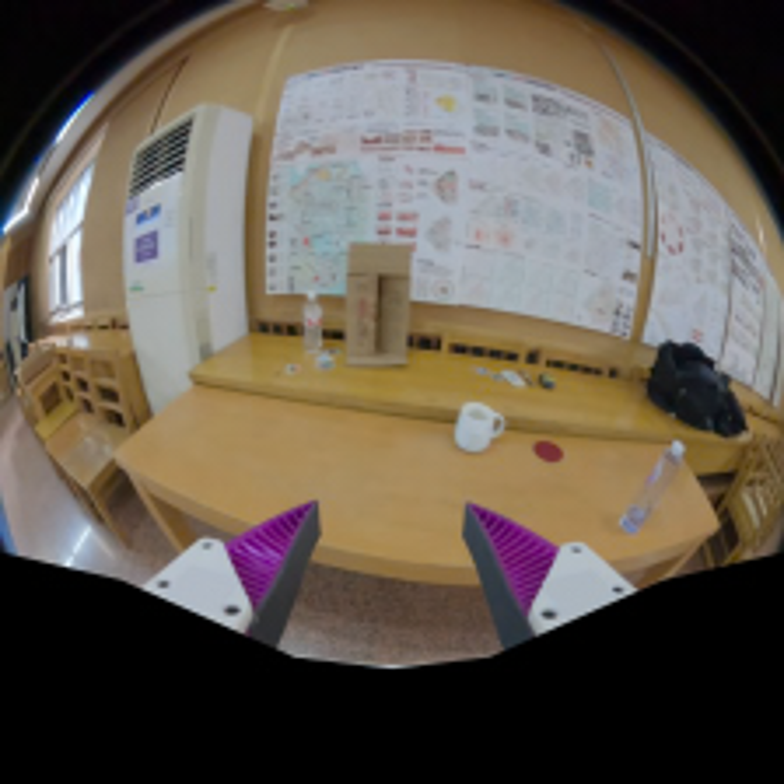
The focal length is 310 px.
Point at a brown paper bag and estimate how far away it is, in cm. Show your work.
Location: (379, 302)
Edge pixels: (348, 304), (407, 304)
Span in the image = 407 - 348 = 59 px
Real span: about 20.8 cm
Depth = focal length * real span / span in the image = 310 * 20.8 / 59 = 109.3 cm
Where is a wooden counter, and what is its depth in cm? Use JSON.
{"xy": [351, 474], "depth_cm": 64.3}
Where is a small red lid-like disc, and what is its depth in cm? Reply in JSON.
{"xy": [551, 449], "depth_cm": 74.7}
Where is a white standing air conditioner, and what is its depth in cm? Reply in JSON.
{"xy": [187, 218], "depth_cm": 73.5}
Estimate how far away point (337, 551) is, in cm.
47.3
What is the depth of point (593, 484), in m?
0.617
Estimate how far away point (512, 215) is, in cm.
96.4
